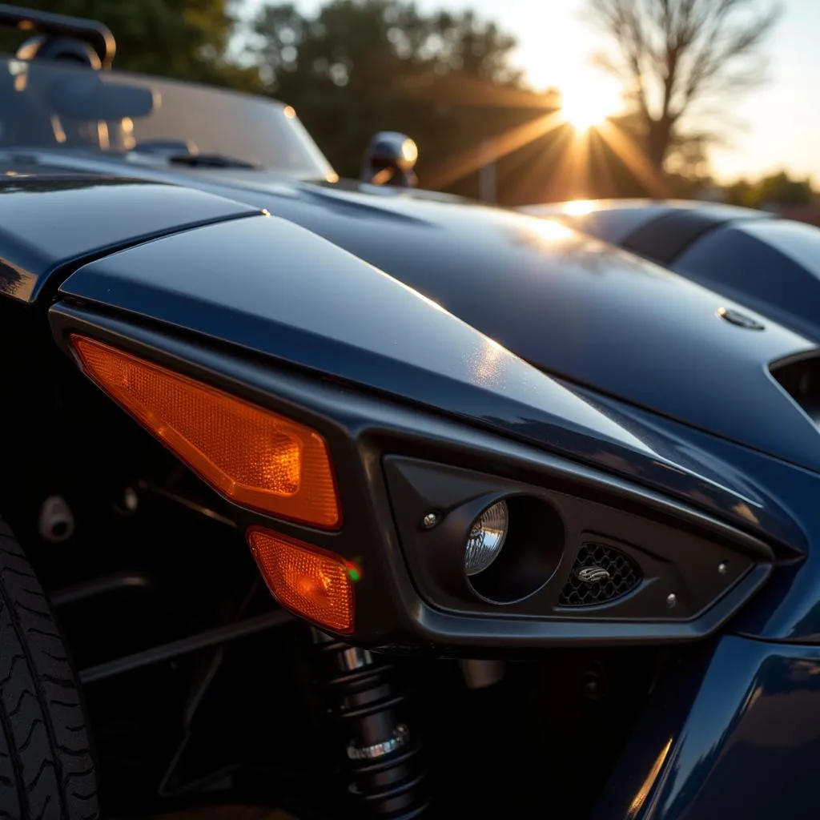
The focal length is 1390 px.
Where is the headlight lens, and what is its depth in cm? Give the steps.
Location: (486, 538)
Opposite edges: (469, 575), (503, 501)
Apparent size = sqrt((503 - 469)^2 + (575 - 501)^2) = 81 px
Physical size: about 6.7 cm
Depth = focal length * physical size / apparent size = 1390 * 6.7 / 81 = 115.0 cm
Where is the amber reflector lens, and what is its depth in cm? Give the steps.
Location: (221, 436)
Opposite edges: (71, 343), (339, 515)
Apparent size = sqrt((339 - 71)^2 + (515 - 343)^2) = 318 px
Physical size: about 25.5 cm
Depth = focal length * physical size / apparent size = 1390 * 25.5 / 318 = 111.5 cm
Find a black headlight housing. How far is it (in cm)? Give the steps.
Location: (459, 475)
Opposite edges: (56, 337), (720, 622)
Apparent size = sqrt((720 - 56)^2 + (622 - 337)^2) = 723 px
Physical size: about 58.4 cm
Depth = focal length * physical size / apparent size = 1390 * 58.4 / 723 = 112.3 cm
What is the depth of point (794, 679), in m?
1.21
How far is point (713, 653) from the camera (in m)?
1.23
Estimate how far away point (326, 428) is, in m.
1.06
